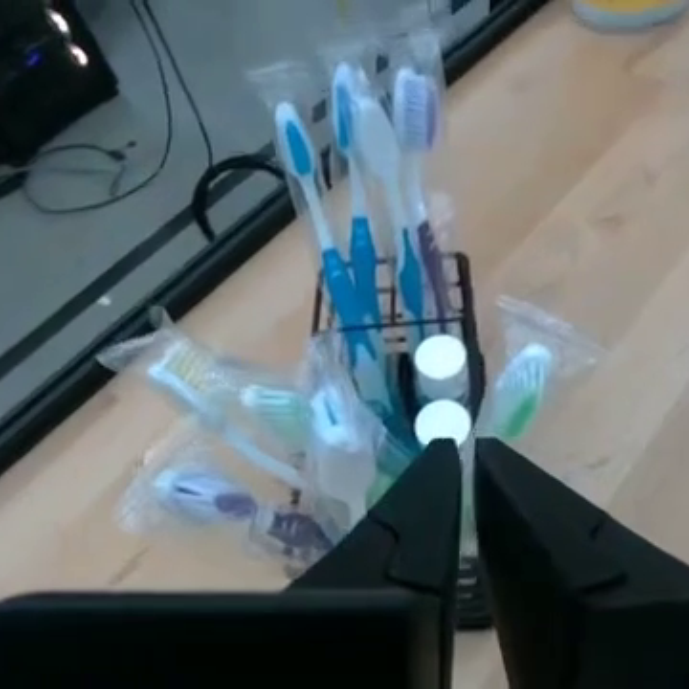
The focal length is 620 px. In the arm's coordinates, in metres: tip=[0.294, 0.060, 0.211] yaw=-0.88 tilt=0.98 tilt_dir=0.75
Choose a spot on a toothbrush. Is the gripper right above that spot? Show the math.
Toothbrush: pixel (418, 98)
Where the gripper would land: (473, 669)
Gap right in the picture ≈ -0.007 m
Gap up in the picture ≈ 0.160 m
Picture right, in the arm's axes = (cos(yaw), sin(yaw)) = (cos(-0.88), sin(-0.88)) = (0.637, -0.771)
Picture up, in the arm's axes = (-sin(yaw), cos(yaw)) = (0.771, 0.637)
Move = gap right * picture right + gap up * picture up = -0.007 * (0.637, -0.771) + 0.160 * (0.771, 0.637) = (0.119, 0.107) m
Target = tip + move = (0.294, 0.060) + (0.119, 0.107) = (0.413, 0.167) m
Distance to move = sqrt(0.119^2 + 0.107^2) = 0.160 m
Lined up (within 0.02 m)? 0.160 >= 0.02, so no
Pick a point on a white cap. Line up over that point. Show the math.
White cap: pixel (443, 351)
Where the gripper would land: (473, 669)
Gap right in the picture ≈ -0.004 m
Gap up in the picture ≈ 0.106 m
Picture right, in the arm's axes = (cos(yaw), sin(yaw)) = (cos(-0.88), sin(-0.88)) = (0.637, -0.771)
Picture up, in the arm's axes = (-sin(yaw), cos(yaw)) = (0.771, 0.637)
Move = gap right * picture right + gap up * picture up = -0.004 * (0.637, -0.771) + 0.106 * (0.771, 0.637) = (0.079, 0.071) m
Target = tip + move = (0.294, 0.060) + (0.079, 0.071) = (0.373, 0.131) m
Distance to move = sqrt(0.079^2 + 0.071^2) = 0.106 m
Lined up before moving (within 0.02 m)? 0.106 >= 0.02, so no
